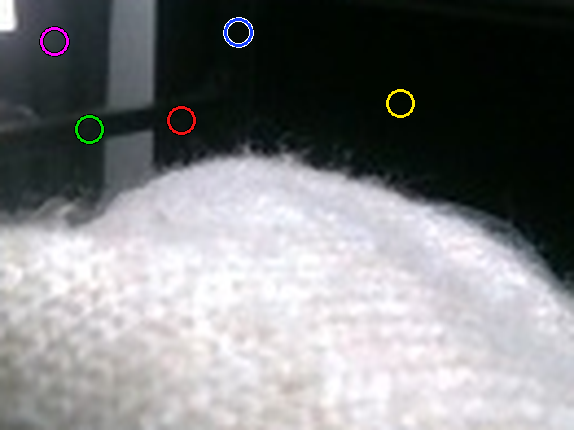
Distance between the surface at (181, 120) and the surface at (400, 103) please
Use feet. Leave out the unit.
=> 1.1
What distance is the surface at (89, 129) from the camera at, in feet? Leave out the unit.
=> 4.4
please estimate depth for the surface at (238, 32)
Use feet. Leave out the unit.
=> 4.9
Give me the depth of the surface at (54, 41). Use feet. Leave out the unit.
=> 8.0
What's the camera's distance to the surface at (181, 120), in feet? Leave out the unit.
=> 4.8
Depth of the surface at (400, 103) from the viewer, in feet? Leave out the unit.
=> 4.7
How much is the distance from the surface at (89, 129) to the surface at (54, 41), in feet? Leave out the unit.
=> 3.9
